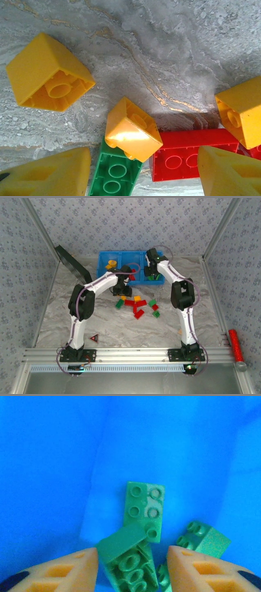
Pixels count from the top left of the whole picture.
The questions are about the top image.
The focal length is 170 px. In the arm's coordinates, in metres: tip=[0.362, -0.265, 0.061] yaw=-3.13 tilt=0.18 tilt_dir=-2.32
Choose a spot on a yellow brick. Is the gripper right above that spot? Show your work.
Yellow brick: pixel (130, 133)
Where the gripper would land: (140, 143)
Offset right in the picture ≈ -0.006 m
Offset up in the picture ≈ 0.008 m
Picture right, in the arm's axes = (cos(yaw), sin(yaw)) = (cos(-3.13), sin(-3.13)) = (-1.000, -0.012)
Picture up, in the arm's axes = (-sin(yaw), cos(yaw)) = (0.012, -1.000)
Move = offset right * picture right + offset up * picture up = -0.006 * (-1.000, -0.012) + 0.008 * (0.012, -1.000) = (0.006, -0.008) m
Target = tip + move = (0.362, -0.265) + (0.006, -0.008) = (0.368, -0.273) m
Length of the move = sqrt(0.006^2 + (-0.008)^2) = 0.010 m
Lined up (within 0.02 m)? 0.010 < 0.02, so yes
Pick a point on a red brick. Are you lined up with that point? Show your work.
Red brick: pixel (190, 155)
Where the gripper would land: (140, 143)
Offset right in the picture ≈ 0.039 m
Offset up in the picture ≈ -0.021 m
Picture right, in the arm's axes = (cos(yaw), sin(yaw)) = (cos(-3.13), sin(-3.13)) = (-1.000, -0.012)
Picture up, in the arm's axes = (-sin(yaw), cos(yaw)) = (0.012, -1.000)
Move = offset right * picture right + offset up * picture up = 0.039 * (-1.000, -0.012) + (-0.021) * (0.012, -1.000) = (-0.039, 0.021) m
Target = tip + move = (0.362, -0.265) + (-0.039, 0.021) = (0.323, -0.244) m
Length of the move = sqrt((-0.039)^2 + 0.021^2) = 0.044 m
Lined up (within 0.02 m)? 0.044 >= 0.02, so no
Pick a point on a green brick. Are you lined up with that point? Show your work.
Green brick: pixel (113, 176)
Where the gripper would land: (140, 143)
Offset right in the picture ≈ -0.019 m
Offset up in the picture ≈ -0.034 m
Picture right, in the arm's axes = (cos(yaw), sin(yaw)) = (cos(-3.13), sin(-3.13)) = (-1.000, -0.012)
Picture up, in the arm's axes = (-sin(yaw), cos(yaw)) = (0.012, -1.000)
Move = offset right * picture right + offset up * picture up = -0.019 * (-1.000, -0.012) + (-0.034) * (0.012, -1.000) = (0.019, 0.034) m
Target = tip + move = (0.362, -0.265) + (0.019, 0.034) = (0.381, -0.231) m
Length of the move = sqrt(0.019^2 + 0.034^2) = 0.039 m
Lined up (within 0.02 m)? 0.039 >= 0.02, so no
